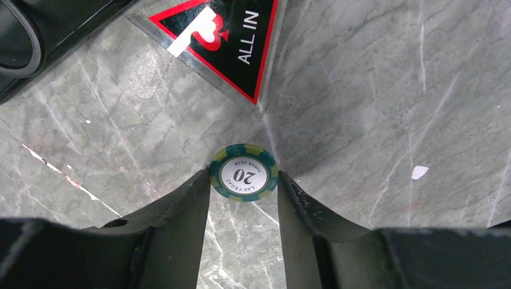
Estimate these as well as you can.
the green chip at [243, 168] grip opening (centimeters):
3.7
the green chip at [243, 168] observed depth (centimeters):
13.7
